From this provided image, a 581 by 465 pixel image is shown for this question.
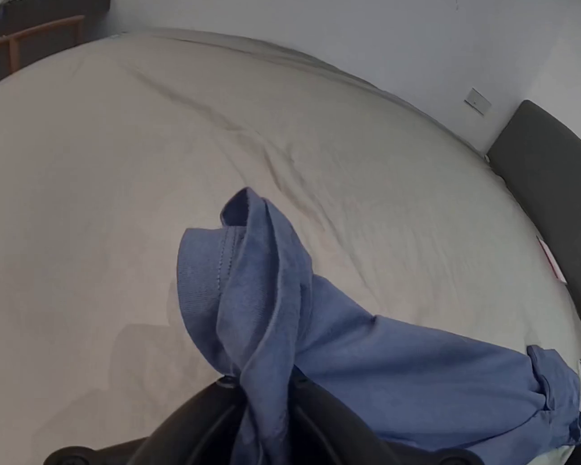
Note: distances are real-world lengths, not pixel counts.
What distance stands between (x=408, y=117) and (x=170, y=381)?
1.081 meters

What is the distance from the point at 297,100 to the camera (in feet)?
1.692

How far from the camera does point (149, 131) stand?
276mm

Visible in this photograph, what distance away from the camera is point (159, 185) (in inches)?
8.79

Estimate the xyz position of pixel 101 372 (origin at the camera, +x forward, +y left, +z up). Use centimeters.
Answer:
(11.0, 11.4, -8.4)

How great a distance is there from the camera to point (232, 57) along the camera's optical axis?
658 mm

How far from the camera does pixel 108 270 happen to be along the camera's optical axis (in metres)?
0.153

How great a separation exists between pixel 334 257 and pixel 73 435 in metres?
0.250

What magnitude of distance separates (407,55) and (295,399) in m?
1.432

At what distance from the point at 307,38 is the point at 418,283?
1.208 metres

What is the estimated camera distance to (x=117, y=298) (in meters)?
0.144

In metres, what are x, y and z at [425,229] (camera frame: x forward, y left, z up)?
(0.343, -0.197, 0.008)

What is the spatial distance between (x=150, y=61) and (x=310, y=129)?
445 millimetres

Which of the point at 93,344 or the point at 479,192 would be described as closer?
the point at 93,344

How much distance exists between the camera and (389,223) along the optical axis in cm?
31.4

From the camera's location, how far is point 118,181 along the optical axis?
20.9 cm

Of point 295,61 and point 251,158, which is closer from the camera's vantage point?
point 251,158

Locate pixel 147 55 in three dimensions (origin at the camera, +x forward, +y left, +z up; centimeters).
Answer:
(50.7, 36.3, 48.7)

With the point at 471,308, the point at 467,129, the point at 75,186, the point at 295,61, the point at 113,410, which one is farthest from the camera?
the point at 467,129

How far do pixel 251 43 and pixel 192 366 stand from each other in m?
1.166

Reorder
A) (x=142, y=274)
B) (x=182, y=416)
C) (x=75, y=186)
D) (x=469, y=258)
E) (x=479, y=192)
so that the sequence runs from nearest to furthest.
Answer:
(x=182, y=416), (x=142, y=274), (x=75, y=186), (x=469, y=258), (x=479, y=192)

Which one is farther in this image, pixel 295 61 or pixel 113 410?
pixel 295 61

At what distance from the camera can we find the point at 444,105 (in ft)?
3.752
